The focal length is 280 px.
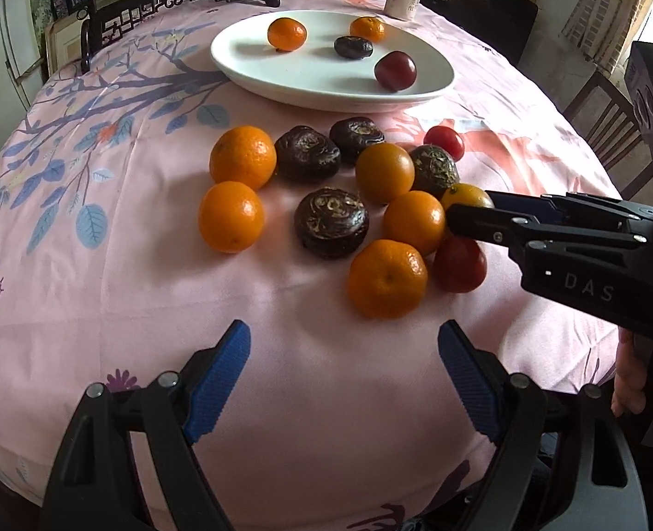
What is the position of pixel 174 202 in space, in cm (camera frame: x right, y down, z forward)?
(-9.6, -3.7, 15.7)

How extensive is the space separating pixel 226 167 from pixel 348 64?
0.664 ft

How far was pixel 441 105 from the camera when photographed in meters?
0.238

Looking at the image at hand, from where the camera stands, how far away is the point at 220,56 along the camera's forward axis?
193mm

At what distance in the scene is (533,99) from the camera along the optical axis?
0.287 meters

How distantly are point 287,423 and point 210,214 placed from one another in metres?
0.102

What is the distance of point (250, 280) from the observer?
142 mm

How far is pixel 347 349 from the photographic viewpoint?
129 millimetres

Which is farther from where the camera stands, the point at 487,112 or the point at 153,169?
the point at 487,112

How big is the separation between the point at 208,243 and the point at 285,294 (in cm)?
4.7

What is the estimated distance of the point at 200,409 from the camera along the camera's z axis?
0.230 feet

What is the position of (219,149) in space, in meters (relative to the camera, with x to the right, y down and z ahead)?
(-0.060, -0.062, 0.139)

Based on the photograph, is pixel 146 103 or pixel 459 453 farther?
pixel 146 103

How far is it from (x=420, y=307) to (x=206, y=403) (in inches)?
4.42

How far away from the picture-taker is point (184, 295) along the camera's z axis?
0.439 feet

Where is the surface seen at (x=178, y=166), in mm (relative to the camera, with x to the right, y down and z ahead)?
(-104, -66, 169)

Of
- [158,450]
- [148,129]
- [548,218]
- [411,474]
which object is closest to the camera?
[158,450]

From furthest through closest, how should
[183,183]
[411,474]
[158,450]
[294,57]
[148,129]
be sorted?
[294,57], [148,129], [183,183], [411,474], [158,450]

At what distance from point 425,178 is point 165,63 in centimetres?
33.1

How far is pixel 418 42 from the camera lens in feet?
0.844

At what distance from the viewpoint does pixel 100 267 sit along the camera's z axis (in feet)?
0.432

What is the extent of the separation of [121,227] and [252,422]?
0.139m
